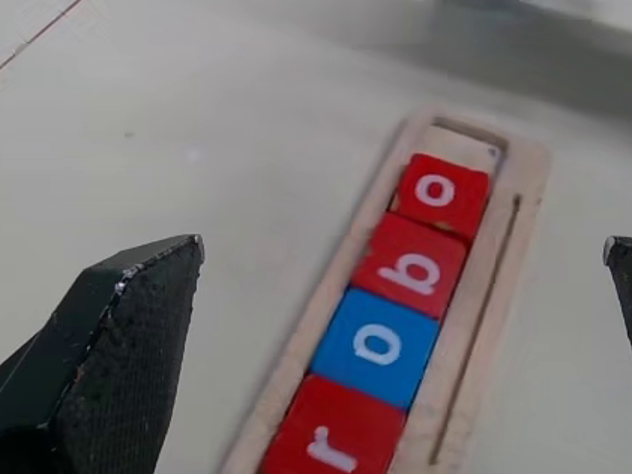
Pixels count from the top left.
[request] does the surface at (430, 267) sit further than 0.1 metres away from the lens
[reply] Yes.
